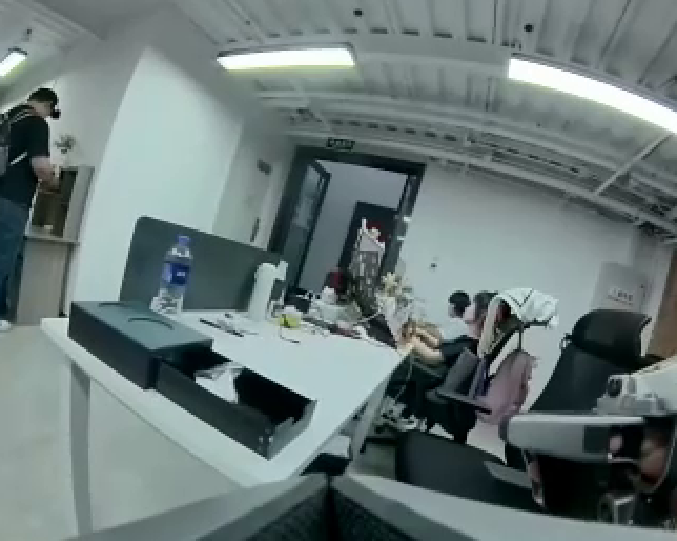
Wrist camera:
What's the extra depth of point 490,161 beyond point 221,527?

Just about 10.9 feet.

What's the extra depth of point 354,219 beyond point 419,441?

Just about 10.8 feet.

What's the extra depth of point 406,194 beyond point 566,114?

Just about 5.5 feet.

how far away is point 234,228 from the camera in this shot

Depth: 12.6 feet.

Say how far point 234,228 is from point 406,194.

Somewhere around 7.2 feet.

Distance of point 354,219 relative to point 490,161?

Best guess: 6.1 feet.

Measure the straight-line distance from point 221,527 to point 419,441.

Roughly 3.9 feet in a straight line.

